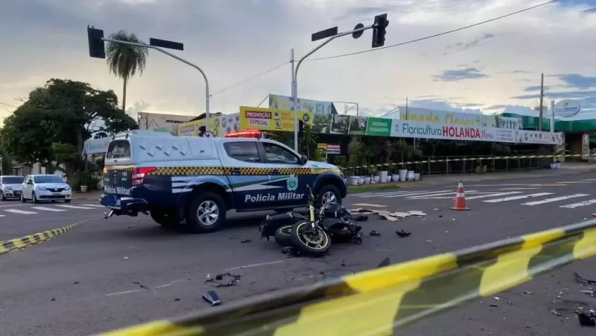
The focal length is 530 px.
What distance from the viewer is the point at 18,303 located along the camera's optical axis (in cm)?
565

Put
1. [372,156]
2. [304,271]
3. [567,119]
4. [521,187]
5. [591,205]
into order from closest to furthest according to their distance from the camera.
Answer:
1. [304,271]
2. [591,205]
3. [521,187]
4. [372,156]
5. [567,119]

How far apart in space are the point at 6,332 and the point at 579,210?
13.2 m

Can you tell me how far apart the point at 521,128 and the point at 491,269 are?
51863 millimetres

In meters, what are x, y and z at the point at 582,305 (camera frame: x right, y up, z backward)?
(2.90, -1.40, -5.38)

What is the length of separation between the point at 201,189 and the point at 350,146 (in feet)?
66.6

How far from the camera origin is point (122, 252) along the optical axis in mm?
8656

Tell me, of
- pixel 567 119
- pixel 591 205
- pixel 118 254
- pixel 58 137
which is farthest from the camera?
pixel 567 119

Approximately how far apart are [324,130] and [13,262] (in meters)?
22.2

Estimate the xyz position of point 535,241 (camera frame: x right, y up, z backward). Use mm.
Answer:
(1538, -476, -3414)

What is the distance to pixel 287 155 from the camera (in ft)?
38.8

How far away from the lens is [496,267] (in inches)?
124

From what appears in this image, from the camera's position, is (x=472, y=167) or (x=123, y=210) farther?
(x=472, y=167)

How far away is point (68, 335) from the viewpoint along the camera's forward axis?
464 centimetres

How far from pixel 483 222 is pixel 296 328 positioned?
10.3 m

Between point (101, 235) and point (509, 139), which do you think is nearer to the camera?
point (101, 235)

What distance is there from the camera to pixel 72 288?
6.26 m

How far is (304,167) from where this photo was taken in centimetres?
1198

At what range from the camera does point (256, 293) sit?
19.5 feet

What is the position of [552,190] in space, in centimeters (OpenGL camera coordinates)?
(989, -85, -2047)

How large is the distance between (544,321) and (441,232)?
212 inches

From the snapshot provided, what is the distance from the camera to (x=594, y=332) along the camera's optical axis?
15.0 feet

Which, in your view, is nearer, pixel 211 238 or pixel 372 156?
pixel 211 238
